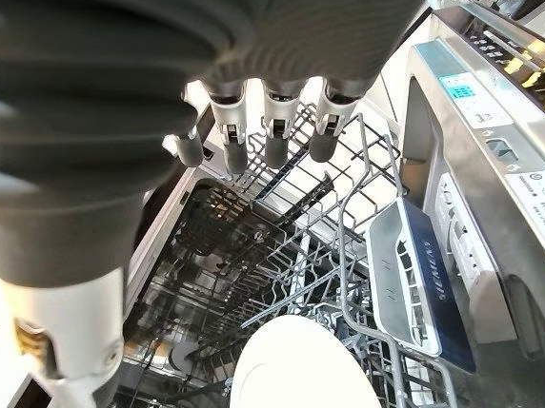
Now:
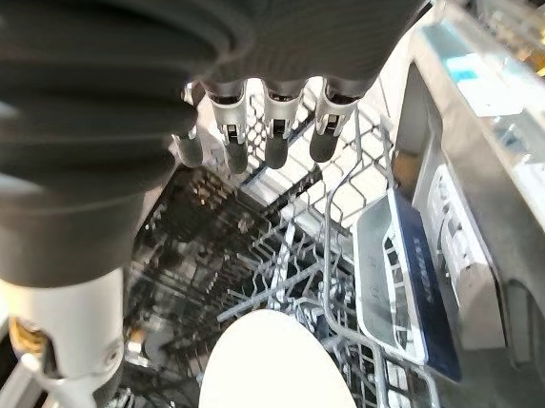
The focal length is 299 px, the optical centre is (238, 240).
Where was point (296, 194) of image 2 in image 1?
[309, 204]
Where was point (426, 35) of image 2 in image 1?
[423, 52]
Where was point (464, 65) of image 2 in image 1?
[458, 80]
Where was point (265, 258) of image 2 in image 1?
[282, 266]
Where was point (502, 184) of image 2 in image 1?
[497, 190]
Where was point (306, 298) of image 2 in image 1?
[325, 302]
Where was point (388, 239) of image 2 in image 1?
[400, 243]
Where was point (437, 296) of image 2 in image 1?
[450, 294]
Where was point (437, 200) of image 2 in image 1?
[443, 205]
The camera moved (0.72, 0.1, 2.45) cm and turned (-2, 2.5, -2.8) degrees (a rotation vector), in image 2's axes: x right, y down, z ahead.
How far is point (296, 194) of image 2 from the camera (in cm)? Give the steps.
Same point in image 1: (309, 204)
Lens distortion: small
Corrected for the turn = (309, 204) rotated by (2, -2.5, 2.8) degrees = (298, 197)
Shift in y = 197 - 194 = 3 px, too small to triangulate
Estimated depth ≈ 52.3 cm
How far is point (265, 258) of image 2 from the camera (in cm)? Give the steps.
Same point in image 1: (282, 266)
Lens distortion: small
Corrected for the turn = (282, 266) rotated by (2, -2.5, 2.8) degrees = (268, 257)
Shift in x = 268 - 265 = 3 px, too small to triangulate
Estimated depth ≈ 51.2 cm
